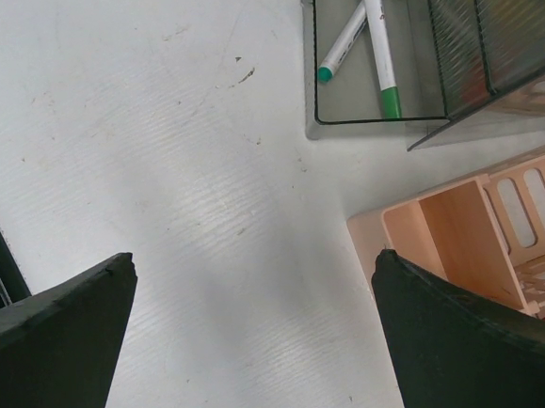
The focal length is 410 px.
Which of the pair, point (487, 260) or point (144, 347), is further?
point (144, 347)

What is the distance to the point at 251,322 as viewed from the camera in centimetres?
31.5

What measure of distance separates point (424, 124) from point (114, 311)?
264mm

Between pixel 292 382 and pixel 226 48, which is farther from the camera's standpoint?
pixel 226 48

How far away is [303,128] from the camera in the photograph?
33.2 centimetres

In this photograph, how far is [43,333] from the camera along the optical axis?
0.084 metres

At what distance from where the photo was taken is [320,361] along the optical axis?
0.315m

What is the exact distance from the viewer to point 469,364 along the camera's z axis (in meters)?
0.084

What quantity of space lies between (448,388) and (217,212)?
246mm

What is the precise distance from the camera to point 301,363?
31.4 centimetres

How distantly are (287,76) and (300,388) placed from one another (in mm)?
249

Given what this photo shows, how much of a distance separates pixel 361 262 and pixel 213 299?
0.119 meters

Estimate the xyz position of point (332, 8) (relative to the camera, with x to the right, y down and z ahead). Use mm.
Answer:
(50, -162, 342)

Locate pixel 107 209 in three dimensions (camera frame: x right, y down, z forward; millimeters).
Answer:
(-131, 4, 317)

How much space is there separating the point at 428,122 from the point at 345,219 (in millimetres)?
94

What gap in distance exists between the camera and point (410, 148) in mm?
332

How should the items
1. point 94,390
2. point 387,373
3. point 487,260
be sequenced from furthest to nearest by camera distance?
point 387,373
point 487,260
point 94,390

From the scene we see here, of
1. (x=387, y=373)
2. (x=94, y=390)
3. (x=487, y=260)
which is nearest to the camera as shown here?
(x=94, y=390)

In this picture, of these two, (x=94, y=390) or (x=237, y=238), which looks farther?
(x=237, y=238)

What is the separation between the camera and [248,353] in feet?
1.025

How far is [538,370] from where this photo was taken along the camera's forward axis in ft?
0.209

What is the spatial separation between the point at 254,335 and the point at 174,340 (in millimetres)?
62

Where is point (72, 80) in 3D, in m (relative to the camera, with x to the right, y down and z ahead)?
(-0.163, -0.101, 0.325)
